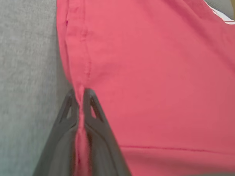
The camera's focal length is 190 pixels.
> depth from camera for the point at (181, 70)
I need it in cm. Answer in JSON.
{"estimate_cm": 22.5}
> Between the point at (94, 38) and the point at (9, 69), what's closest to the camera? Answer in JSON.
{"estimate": "point at (9, 69)"}
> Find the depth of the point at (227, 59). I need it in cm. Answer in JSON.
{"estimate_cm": 30.0}
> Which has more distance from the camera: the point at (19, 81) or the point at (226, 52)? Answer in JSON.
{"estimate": "point at (226, 52)"}
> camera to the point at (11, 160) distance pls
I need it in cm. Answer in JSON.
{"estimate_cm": 9.9}
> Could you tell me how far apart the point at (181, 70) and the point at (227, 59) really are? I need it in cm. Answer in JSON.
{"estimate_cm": 11.7}
